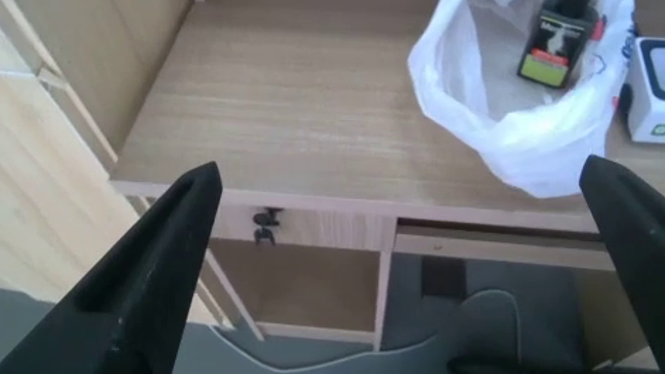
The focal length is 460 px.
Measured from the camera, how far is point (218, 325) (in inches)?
41.98

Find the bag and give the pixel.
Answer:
(511, 100)

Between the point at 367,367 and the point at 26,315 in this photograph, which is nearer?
the point at 367,367

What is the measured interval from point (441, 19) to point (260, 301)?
71.8 cm

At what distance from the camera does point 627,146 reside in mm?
526

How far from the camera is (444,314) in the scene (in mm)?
1129

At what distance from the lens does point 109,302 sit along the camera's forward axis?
0.291ft

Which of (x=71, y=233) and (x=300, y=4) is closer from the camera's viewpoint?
(x=300, y=4)

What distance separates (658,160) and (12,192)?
2.717ft

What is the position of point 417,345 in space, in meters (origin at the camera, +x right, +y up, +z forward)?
(0.198, -0.373, 1.091)

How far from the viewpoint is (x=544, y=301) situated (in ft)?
3.74

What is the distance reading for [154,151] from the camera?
0.54 metres

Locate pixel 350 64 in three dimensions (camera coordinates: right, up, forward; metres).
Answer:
(0.024, 0.158, 0.614)

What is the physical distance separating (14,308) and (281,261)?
27.87 inches

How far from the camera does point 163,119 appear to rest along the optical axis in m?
0.56

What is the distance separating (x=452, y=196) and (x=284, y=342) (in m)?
0.76

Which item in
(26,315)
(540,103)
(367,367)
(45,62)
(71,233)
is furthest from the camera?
(26,315)

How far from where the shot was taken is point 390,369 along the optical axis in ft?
3.49
